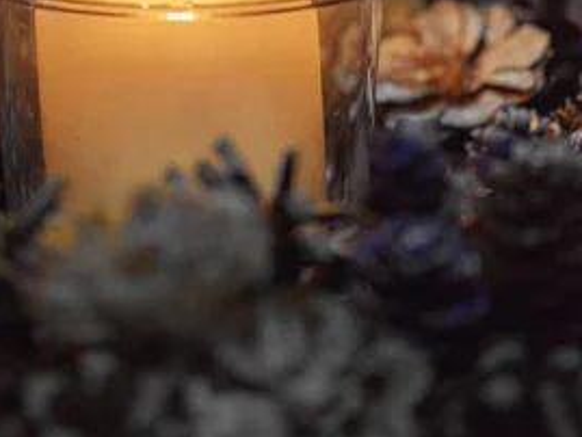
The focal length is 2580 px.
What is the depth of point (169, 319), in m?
0.38
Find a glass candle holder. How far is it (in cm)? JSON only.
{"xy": [182, 63], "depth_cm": 46.1}
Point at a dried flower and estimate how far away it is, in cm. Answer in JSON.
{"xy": [461, 61], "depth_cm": 51.6}
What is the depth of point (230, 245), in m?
0.38
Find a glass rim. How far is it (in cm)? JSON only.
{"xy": [202, 9], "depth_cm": 45.9}
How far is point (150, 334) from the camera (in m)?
0.39
